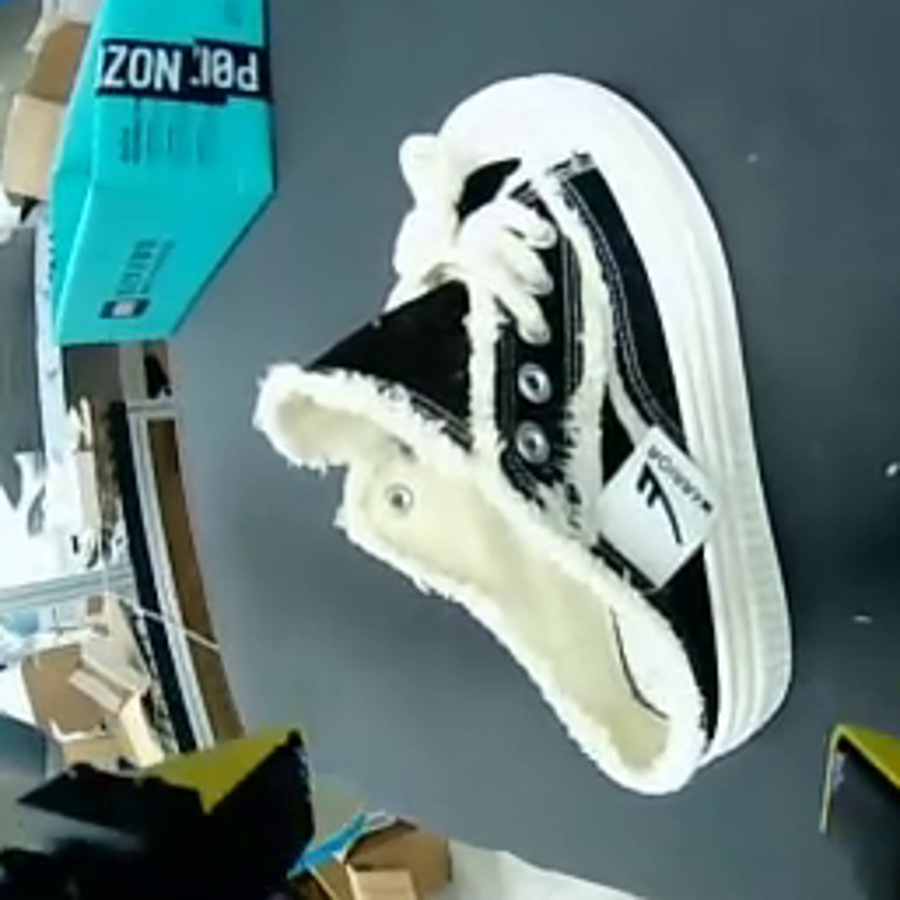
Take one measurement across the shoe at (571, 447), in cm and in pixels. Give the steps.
Physical size ≈ 14.4 cm
Opposite edges: (438, 593), (726, 278)
Size in the image = sqrt((726 - 438)^2 + (593 - 278)^2) = 427 px
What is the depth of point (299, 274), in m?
0.48
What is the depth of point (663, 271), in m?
0.23
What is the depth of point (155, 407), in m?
1.36
